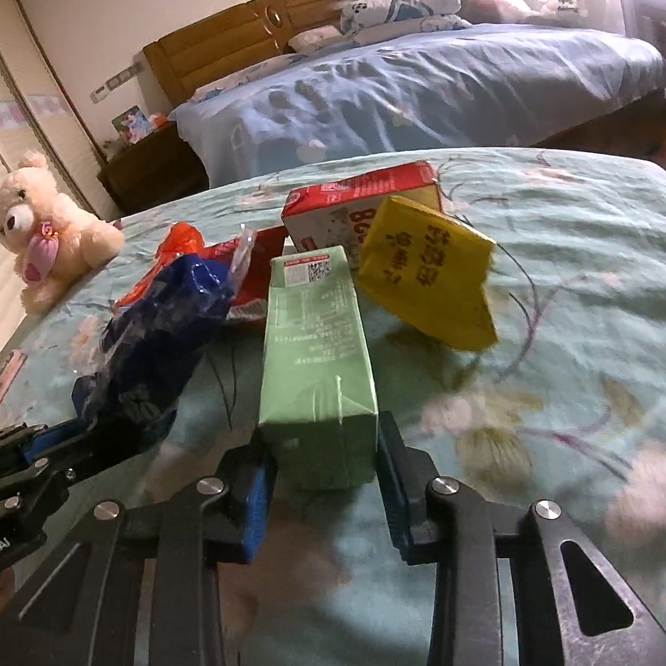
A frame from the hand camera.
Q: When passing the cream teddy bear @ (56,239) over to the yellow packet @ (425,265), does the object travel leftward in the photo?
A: No
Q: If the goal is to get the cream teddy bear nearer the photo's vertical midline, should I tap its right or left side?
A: Left
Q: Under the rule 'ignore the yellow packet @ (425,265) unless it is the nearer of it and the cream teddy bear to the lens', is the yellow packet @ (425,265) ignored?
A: No
